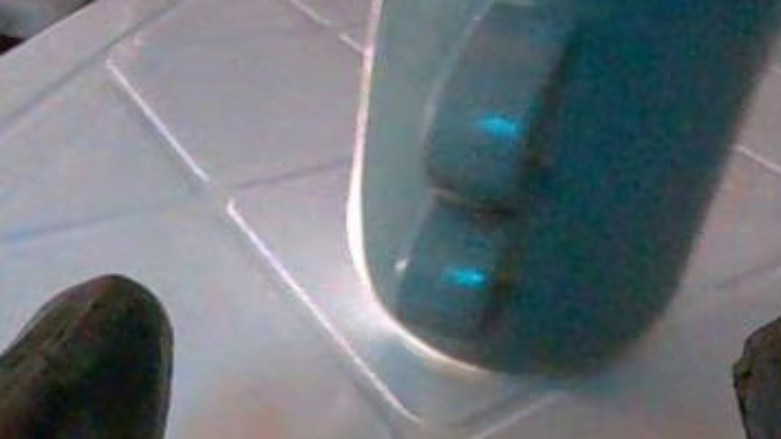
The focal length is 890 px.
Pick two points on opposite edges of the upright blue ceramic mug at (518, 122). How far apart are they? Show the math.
Real size ~ 7.3 cm
Edges: (365, 89), (722, 168)
Apparent size = sqrt((722 - 365)**2 + (168 - 89)**2) = 366 px
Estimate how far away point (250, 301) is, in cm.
19.6
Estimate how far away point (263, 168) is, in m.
0.250
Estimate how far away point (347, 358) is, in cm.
18.2
